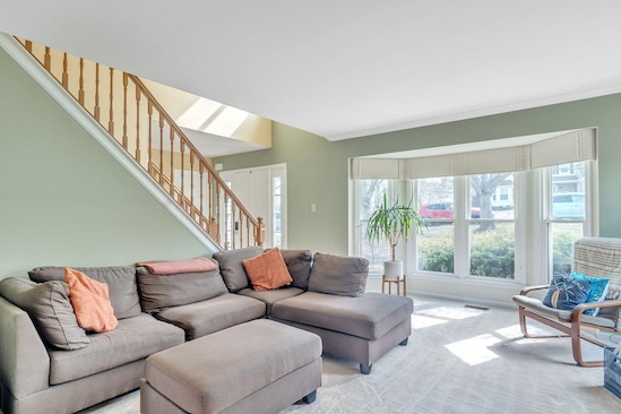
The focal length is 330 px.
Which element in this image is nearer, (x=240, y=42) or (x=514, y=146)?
(x=240, y=42)

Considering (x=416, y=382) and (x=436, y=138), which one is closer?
(x=416, y=382)

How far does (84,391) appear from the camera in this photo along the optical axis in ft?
6.60

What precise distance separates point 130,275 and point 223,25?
2153mm

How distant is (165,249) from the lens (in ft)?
11.4

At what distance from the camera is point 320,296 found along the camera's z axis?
10.5ft

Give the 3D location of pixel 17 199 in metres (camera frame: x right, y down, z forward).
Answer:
(-2.18, -0.05, 2.54)

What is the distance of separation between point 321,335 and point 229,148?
14.2 ft

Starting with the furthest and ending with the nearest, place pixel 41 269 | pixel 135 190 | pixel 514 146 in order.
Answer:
pixel 514 146, pixel 135 190, pixel 41 269

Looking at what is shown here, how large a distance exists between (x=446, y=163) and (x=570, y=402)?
3.35 meters

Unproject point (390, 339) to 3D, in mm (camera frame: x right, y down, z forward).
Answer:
(692, 1142, 2803)

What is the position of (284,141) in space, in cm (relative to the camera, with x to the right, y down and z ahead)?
(-45, -115, 595)

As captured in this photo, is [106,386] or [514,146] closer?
[106,386]

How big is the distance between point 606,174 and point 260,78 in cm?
356

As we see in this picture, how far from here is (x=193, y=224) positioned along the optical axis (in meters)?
3.75

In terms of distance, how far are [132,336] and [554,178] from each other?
187 inches

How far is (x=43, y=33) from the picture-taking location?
2.31 metres

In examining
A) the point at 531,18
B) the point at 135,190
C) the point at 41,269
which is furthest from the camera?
the point at 135,190

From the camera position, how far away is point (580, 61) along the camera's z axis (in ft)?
8.82

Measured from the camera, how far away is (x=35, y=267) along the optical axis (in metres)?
2.59

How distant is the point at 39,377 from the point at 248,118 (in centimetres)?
455

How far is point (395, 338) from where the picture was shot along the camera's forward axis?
2.88 m

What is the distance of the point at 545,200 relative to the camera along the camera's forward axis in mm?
4126
